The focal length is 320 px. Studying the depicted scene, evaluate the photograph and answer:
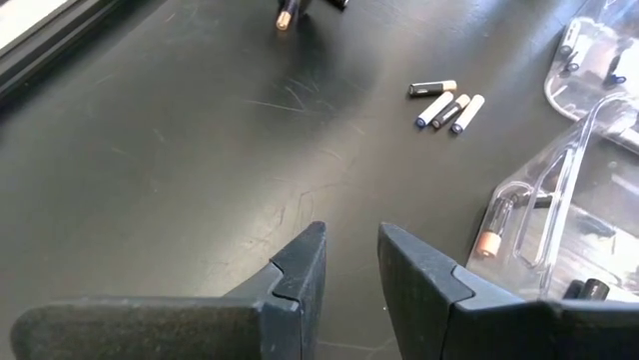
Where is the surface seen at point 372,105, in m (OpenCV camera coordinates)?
(0.046, -0.070, 0.294)

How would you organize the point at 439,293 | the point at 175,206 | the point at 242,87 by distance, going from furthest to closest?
the point at 242,87 > the point at 175,206 > the point at 439,293

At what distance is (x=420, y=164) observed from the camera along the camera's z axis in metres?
0.277

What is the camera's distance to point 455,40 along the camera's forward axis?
1.086 feet

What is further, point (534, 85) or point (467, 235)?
point (534, 85)

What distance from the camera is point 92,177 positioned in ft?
0.820

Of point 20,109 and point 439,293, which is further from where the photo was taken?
point 20,109

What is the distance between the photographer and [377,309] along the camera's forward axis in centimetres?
23.5

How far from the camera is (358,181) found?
268mm

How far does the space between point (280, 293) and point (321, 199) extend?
0.653 ft

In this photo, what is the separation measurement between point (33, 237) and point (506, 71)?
43.3 cm

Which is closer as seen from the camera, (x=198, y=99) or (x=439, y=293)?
(x=439, y=293)

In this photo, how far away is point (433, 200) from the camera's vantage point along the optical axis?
26.7 centimetres

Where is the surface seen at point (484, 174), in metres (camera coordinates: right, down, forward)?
(0.141, -0.007, 0.280)

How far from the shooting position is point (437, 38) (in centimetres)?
32.9

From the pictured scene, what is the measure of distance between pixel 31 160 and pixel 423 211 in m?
0.314

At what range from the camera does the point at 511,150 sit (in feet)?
0.955

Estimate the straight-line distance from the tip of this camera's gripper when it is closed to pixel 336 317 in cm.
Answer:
14.4

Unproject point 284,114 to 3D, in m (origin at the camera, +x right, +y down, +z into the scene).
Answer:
(-0.034, -0.059, 0.284)

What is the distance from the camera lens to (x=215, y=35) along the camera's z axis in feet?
1.006

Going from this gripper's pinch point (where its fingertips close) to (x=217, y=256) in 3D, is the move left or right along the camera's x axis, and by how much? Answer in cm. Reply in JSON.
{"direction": "left", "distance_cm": 8.8}

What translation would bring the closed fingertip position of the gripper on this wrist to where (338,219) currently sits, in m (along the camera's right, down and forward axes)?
(0.003, 0.010, 0.146)

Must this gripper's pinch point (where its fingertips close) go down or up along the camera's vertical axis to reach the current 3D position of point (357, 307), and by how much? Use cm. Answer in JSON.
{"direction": "down", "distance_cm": 7.2}

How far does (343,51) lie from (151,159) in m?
0.200

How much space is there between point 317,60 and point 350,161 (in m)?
0.107

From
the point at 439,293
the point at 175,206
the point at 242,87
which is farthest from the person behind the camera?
the point at 242,87

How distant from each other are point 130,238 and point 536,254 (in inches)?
10.41
